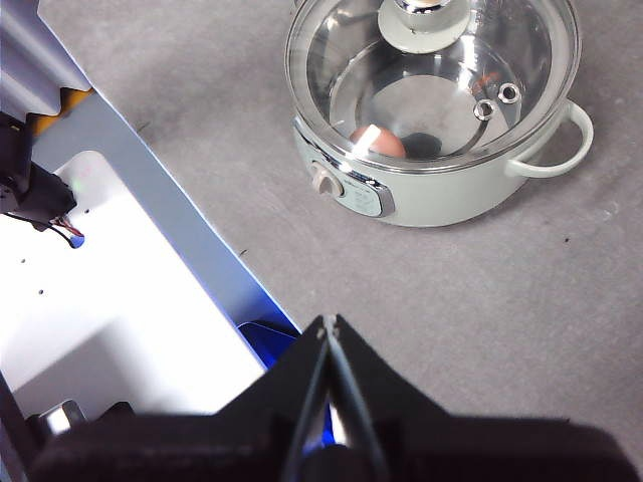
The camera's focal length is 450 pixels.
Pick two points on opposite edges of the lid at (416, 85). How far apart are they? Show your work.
True span ≈ 22.2 cm
Edge pixels: (290, 85), (570, 85)
Span in pixels = 570 - 290 = 280 px
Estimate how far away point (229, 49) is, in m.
0.587
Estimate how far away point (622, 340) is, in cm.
40.5
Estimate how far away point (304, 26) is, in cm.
41.8
